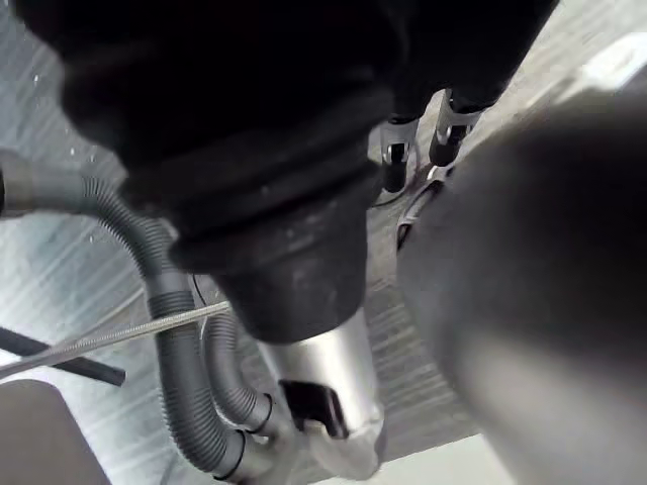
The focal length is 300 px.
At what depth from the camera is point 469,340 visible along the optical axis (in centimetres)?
12.3

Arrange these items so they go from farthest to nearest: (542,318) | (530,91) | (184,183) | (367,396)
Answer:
1. (530,91)
2. (542,318)
3. (367,396)
4. (184,183)

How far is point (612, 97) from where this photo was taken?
0.12 meters

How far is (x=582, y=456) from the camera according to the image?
0.08 m

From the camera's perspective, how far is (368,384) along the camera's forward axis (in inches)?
2.78

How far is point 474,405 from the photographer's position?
122mm

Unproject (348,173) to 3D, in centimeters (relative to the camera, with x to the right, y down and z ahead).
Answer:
(0.6, -1.4, 5.3)

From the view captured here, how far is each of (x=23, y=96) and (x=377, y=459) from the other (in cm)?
125.2

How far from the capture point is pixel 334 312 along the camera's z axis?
61 mm

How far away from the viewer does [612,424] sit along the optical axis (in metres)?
0.08

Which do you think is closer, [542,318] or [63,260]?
[542,318]

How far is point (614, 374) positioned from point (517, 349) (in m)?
0.03

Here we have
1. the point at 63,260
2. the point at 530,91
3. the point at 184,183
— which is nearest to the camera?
the point at 184,183

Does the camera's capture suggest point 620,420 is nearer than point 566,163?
Yes

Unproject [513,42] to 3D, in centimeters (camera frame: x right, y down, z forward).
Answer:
(5.3, -5.7, 8.1)

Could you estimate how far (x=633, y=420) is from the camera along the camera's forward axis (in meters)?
0.07

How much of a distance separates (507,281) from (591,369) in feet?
0.13

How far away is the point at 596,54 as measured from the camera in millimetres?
481

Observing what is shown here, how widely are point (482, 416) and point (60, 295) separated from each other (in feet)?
3.96

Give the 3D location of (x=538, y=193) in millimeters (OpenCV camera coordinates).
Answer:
(86, -24, 118)

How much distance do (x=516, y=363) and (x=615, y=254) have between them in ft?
0.15

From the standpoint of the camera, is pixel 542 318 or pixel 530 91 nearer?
pixel 542 318
